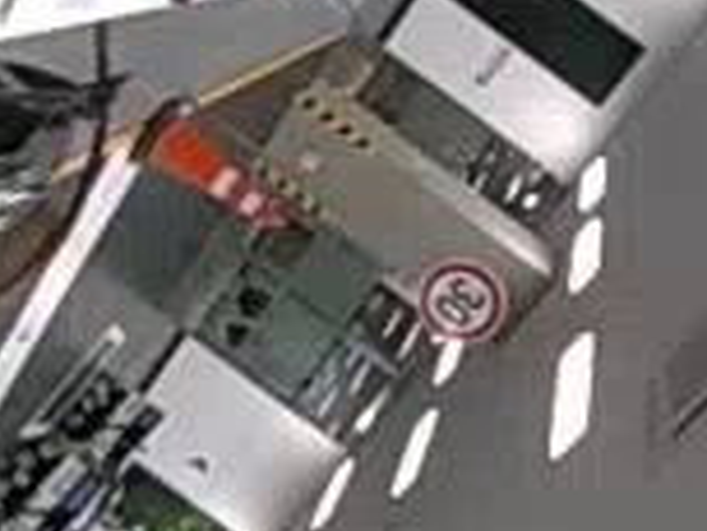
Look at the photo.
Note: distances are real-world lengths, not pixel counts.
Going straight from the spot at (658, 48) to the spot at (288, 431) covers 5.38 metres.
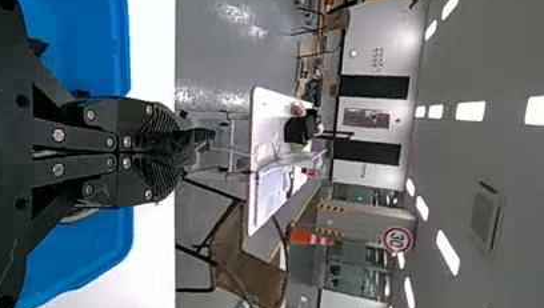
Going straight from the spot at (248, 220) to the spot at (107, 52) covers 0.92 metres.
